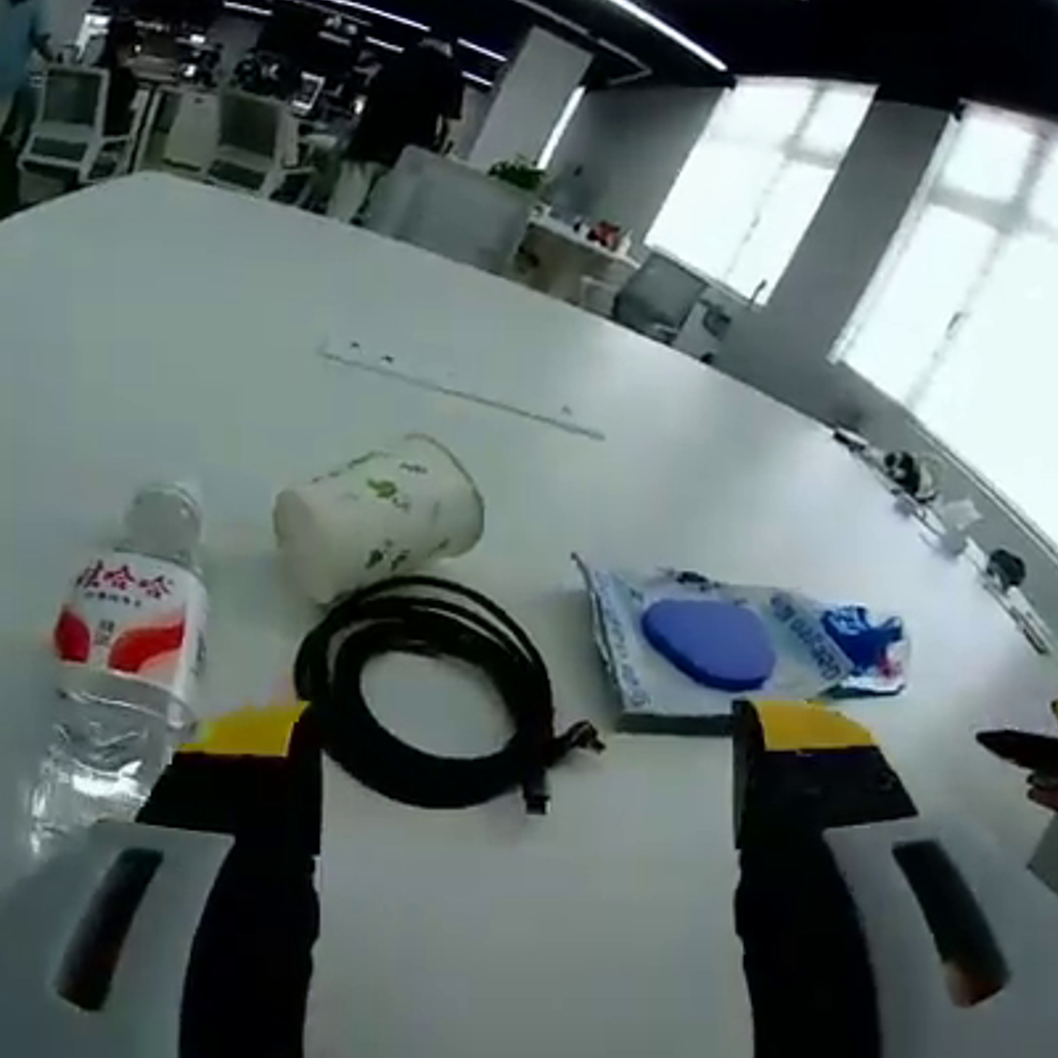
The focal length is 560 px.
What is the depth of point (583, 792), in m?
0.214
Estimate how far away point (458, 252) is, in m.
1.612
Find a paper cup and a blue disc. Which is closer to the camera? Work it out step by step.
Paper cup: at (395, 509), depth ≈ 23.9 cm
Blue disc: at (712, 638), depth ≈ 32.8 cm
Comparison: 23.9 < 32.8
Closer to the camera: paper cup
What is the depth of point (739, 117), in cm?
373.7
